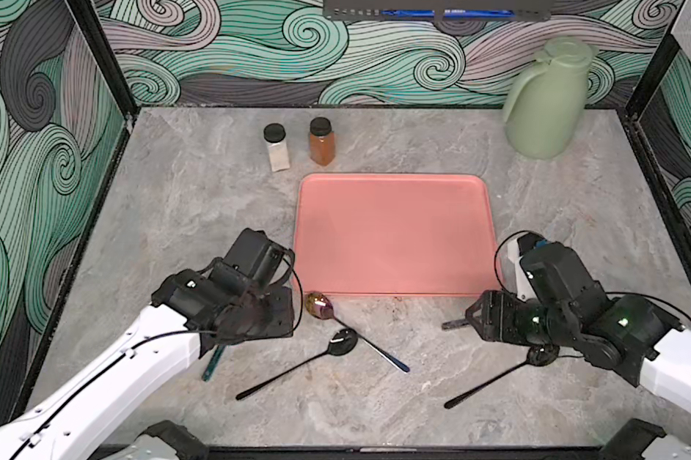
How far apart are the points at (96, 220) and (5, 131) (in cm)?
27.7
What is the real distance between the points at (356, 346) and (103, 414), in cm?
47.7
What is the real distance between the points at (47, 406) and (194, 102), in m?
0.90
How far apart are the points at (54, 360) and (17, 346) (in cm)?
7.0
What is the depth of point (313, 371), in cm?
85.8
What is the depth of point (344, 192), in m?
1.07
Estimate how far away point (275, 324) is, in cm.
71.5
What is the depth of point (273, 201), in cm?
107.8
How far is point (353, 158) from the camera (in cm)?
114.3
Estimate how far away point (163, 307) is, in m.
0.54
